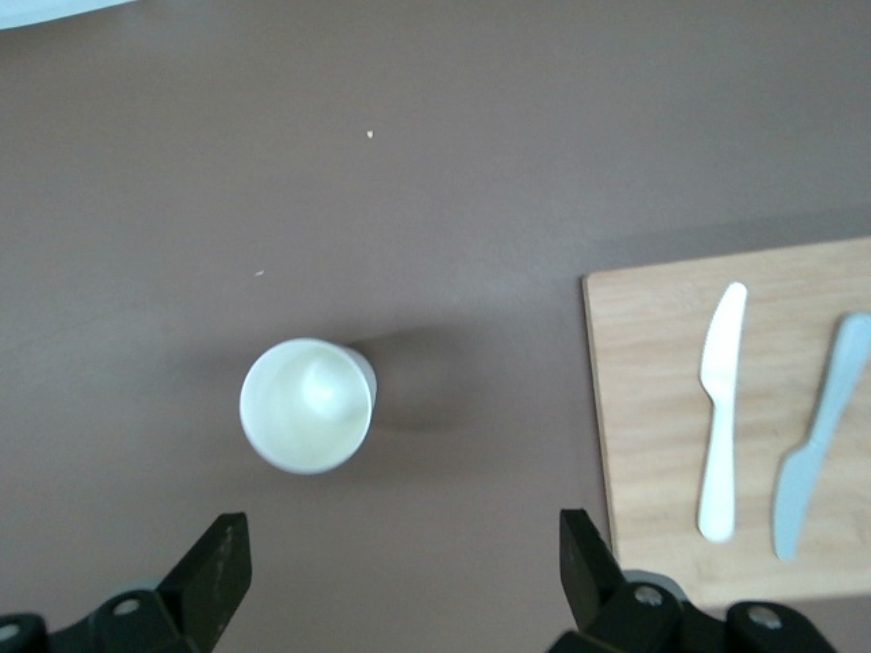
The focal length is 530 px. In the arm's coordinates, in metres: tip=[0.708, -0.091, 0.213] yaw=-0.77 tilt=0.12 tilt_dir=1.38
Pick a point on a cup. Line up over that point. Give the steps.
Cup: pixel (306, 397)
Where the gripper would land: (440, 406)
Offset right in the image ≈ -0.092 m
Offset up in the image ≈ 0.008 m
Image right, in the arm's axes = (cos(yaw), sin(yaw)) = (cos(-0.77), sin(-0.77)) = (0.718, -0.696)
Image up, in the arm's axes = (-sin(yaw), cos(yaw)) = (0.696, 0.718)
Move = offset right × image right + offset up × image up = -0.092 × (0.718, -0.696) + 0.008 × (0.696, 0.718) = (-0.060, 0.070) m
New position = tip + move = (0.708, -0.091) + (-0.060, 0.070) = (0.648, -0.021) m
Length of the move = √((-0.060)² + 0.070²) = 0.092 m
Lined up to begin with (within 0.02 m)? 0.092 ≥ 0.02, so no
